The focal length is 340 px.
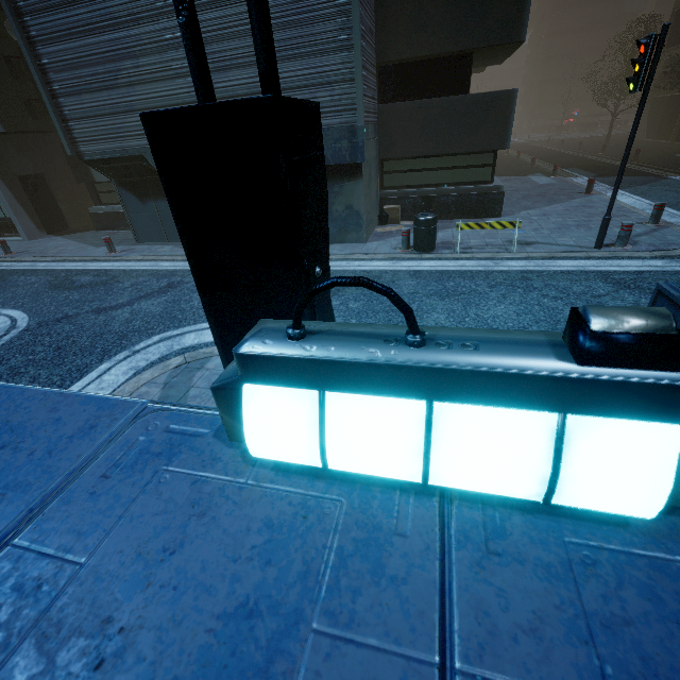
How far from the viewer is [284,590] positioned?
80cm

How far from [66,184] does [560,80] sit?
71285 mm

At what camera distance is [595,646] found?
0.67 m

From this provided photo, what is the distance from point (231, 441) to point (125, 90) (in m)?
12.1

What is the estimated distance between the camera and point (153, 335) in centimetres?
634

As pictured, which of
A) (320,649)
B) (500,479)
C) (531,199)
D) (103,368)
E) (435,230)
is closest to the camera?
(320,649)

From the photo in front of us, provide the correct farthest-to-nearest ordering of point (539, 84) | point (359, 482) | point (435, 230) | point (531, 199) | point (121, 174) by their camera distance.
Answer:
point (539, 84) → point (531, 199) → point (121, 174) → point (435, 230) → point (359, 482)

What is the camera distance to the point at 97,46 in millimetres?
8867

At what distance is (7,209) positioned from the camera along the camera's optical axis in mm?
14352

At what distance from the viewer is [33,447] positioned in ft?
4.16

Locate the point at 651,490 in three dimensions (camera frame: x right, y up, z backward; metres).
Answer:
(0.70, -0.34, -0.76)

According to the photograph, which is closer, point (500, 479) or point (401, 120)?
point (500, 479)

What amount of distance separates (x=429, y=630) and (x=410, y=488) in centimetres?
33

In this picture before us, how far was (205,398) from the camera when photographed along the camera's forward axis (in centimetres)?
460

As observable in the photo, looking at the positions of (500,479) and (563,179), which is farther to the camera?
(563,179)

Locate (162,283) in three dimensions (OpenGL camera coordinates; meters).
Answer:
(-4.61, 1.47, -8.80)

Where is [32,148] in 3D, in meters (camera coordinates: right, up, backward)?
(-13.51, 8.42, -14.93)

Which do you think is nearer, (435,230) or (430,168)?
(435,230)

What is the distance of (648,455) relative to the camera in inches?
29.4

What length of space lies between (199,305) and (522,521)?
746 centimetres

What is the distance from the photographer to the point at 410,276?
25.2 ft

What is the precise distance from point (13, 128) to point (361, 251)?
14.7 m

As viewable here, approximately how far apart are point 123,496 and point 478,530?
104 centimetres
